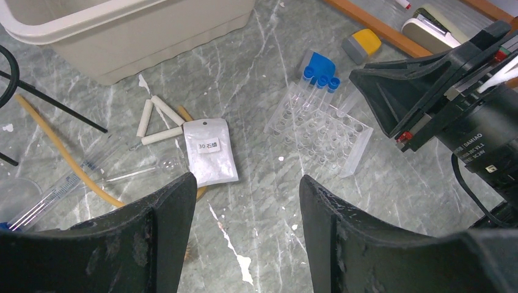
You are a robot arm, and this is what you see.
**Question:** After rotating the frame by 180°, which direction from the white packet located at (206,131), right or left, would you look to find the tan rubber tube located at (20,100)?
**Answer:** right

**Question:** To correct an aim that landed on the tan rubber tube when the white packet located at (206,131) was the target, which way in the image should it move, right or left?
**Answer:** right

